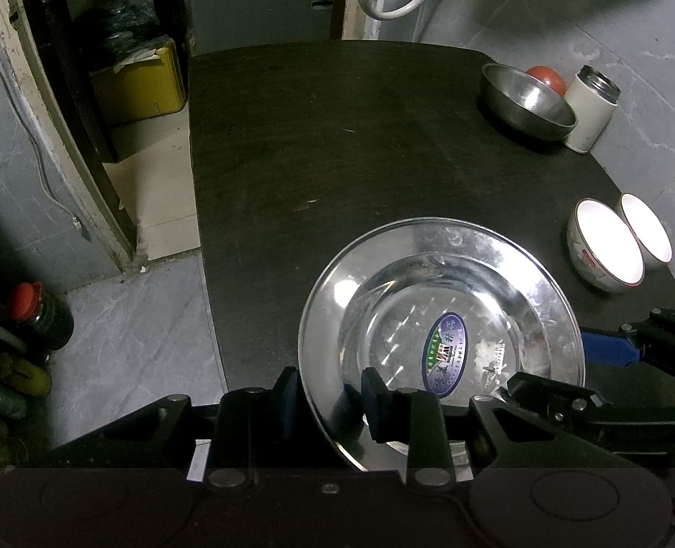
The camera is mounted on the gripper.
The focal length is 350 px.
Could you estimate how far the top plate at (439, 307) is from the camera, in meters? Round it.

It's roughly 0.20 meters from the lens.

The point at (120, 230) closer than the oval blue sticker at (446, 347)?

nope

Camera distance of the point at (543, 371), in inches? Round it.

Maybe 7 inches.

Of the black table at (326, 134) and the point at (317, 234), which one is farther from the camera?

My answer is the black table at (326, 134).

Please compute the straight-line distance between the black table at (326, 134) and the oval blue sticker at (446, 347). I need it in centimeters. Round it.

I'd say 22 centimeters.

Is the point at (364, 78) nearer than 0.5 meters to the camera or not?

yep

